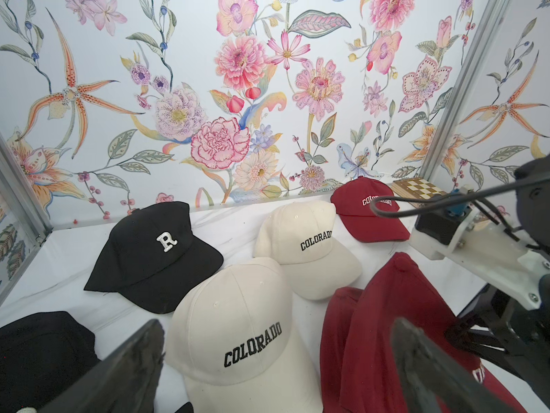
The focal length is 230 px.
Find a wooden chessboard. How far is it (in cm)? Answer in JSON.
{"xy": [415, 188], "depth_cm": 74.5}
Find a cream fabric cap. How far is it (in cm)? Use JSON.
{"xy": [321, 267], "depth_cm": 46.8}
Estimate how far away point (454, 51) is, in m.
0.70
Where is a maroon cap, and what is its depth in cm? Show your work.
Position in the image: (369, 228)
Edge pixels: (353, 180), (384, 241)
Size in the image = sqrt((384 - 353)**2 + (241 - 180)**2) = 68 px
Actual size ~ 17.7 cm
Depth = focal length * actual size / size in the image = 230 * 17.7 / 68 = 59.9 cm
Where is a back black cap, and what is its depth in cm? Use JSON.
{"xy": [154, 260], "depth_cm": 42.8}
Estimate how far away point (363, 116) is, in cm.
71.9
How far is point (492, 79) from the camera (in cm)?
67.7
